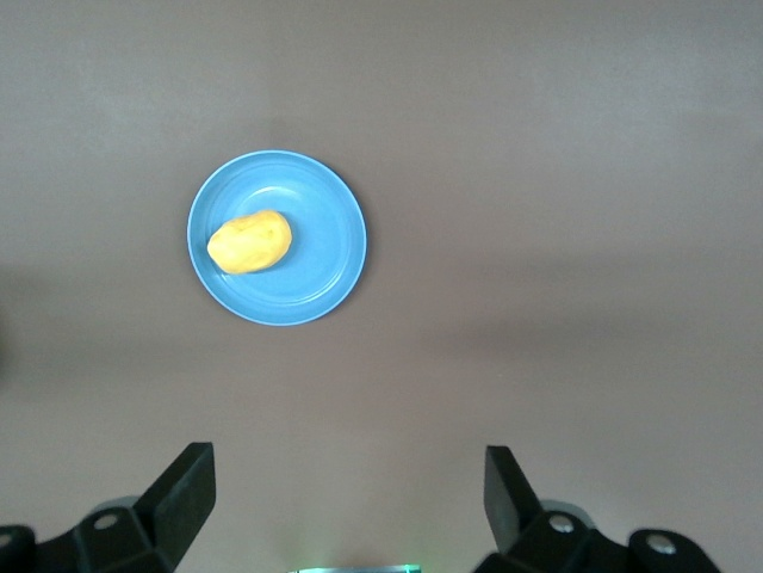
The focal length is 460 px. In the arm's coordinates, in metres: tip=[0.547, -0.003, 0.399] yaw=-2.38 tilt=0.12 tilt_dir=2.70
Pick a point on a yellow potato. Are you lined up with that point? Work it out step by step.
Yellow potato: at (250, 244)
Going straight down, the gripper lands at: (357, 265)
Offset right in the image ≈ -0.111 m
Offset up in the image ≈ 0.031 m
Image right, in the arm's axes = (cos(yaw), sin(yaw)) = (cos(-2.38), sin(-2.38)) = (-0.724, -0.690)
Image up, in the arm's axes = (-sin(yaw), cos(yaw)) = (0.690, -0.724)
Move = offset right * image right + offset up * image up = -0.111 * (-0.724, -0.690) + 0.031 * (0.690, -0.724) = (0.102, 0.054) m
Target = tip + move = (0.547, -0.003) + (0.102, 0.054) = (0.649, 0.051) m
Length of the move = sqrt(0.102^2 + 0.054^2) = 0.115 m
Lined up (within 0.02 m)? 0.115 >= 0.02, so no
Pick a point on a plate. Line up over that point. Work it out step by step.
Plate: at (305, 285)
Going straight down, the gripper lands at: (357, 265)
Offset right in the image ≈ -0.062 m
Offset up in the image ≈ -0.026 m
Image right, in the arm's axes = (cos(yaw), sin(yaw)) = (cos(-2.38), sin(-2.38)) = (-0.724, -0.690)
Image up, in the arm's axes = (-sin(yaw), cos(yaw)) = (0.690, -0.724)
Move = offset right * image right + offset up * image up = -0.062 * (-0.724, -0.690) + (-0.026) * (0.690, -0.724) = (0.027, 0.062) m
Target = tip + move = (0.547, -0.003) + (0.027, 0.062) = (0.574, 0.059) m
Length of the move = sqrt(0.027^2 + 0.062^2) = 0.068 m
Lined up before moving (within 0.02 m)? 0.068 >= 0.02, so no
